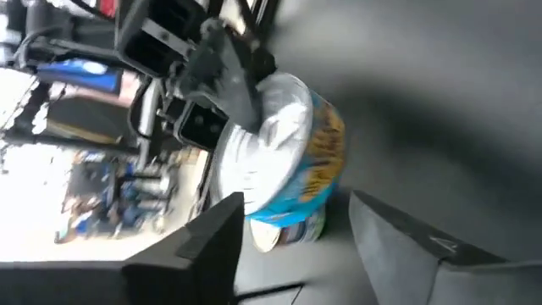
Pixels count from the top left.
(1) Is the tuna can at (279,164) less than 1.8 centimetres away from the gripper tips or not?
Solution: No
